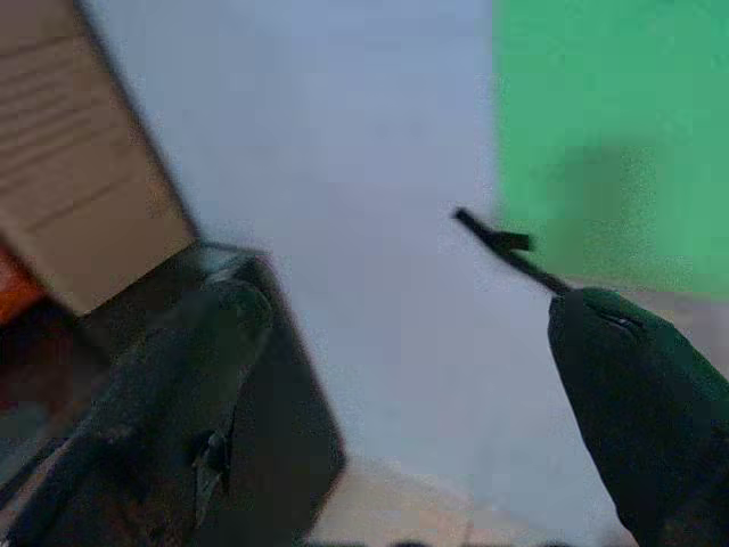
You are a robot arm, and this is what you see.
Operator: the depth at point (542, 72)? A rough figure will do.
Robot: 33 centimetres.
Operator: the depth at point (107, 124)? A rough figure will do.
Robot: 55 centimetres.
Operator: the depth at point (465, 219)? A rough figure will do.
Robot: 44 centimetres.
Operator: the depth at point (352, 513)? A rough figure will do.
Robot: 84 centimetres.
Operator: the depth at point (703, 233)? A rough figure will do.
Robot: 34 centimetres.
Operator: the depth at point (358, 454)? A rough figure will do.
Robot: 91 centimetres.
